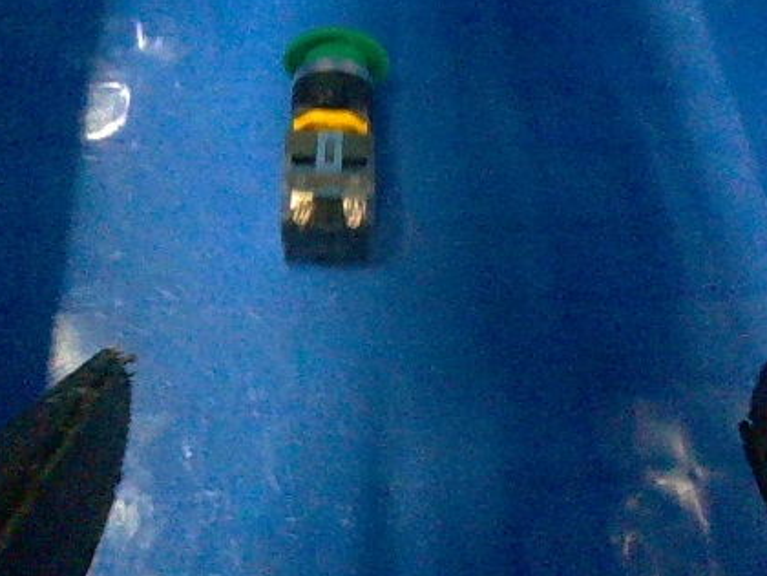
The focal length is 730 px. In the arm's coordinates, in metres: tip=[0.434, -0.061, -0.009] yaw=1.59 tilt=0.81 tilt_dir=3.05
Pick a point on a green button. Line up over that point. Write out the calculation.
Green button: at (331, 143)
Going straight down, the gripper lands at: (346, 400)
Error right in the picture ≈ -0.009 m
Error up in the picture ≈ 0.083 m
Picture right, in the arm's axes = (cos(yaw), sin(yaw)) = (cos(1.59), sin(1.59)) = (-0.019, 1.000)
Picture up, in the arm's axes = (-sin(yaw), cos(yaw)) = (-1.000, -0.019)
Move = error right × picture right + error up × picture up = -0.009 × (-0.019, 1.000) + 0.083 × (-1.000, -0.019) = (-0.083, -0.011) m
Target = tip + move = (0.434, -0.061) + (-0.083, -0.011) = (0.351, -0.072) m
Distance to move = √((-0.083)² + (-0.011)²) = 0.084 m
Lined up already (within 0.02 m)? 0.084 ≥ 0.02, so no
